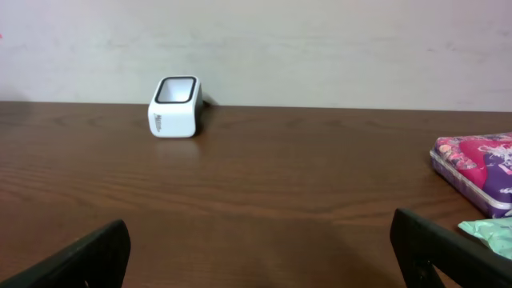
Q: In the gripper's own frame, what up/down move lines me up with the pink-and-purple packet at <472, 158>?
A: 0.084 m down.
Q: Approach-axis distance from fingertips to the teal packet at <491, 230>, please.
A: 0.139 m.
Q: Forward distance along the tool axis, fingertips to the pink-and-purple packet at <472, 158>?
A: 0.222 m.
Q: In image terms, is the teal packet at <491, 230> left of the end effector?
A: No.
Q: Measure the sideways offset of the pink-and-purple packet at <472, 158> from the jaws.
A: 0.279 m to the right.
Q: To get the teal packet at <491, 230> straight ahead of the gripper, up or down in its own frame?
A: Down.
